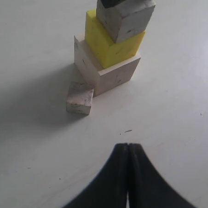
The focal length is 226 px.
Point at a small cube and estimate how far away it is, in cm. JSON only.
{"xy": [80, 97], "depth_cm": 35.9}
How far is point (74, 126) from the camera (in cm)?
37.8
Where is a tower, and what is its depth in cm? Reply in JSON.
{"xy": [108, 60], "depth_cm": 32.6}
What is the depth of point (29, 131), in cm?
36.1
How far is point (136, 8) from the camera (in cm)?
25.7
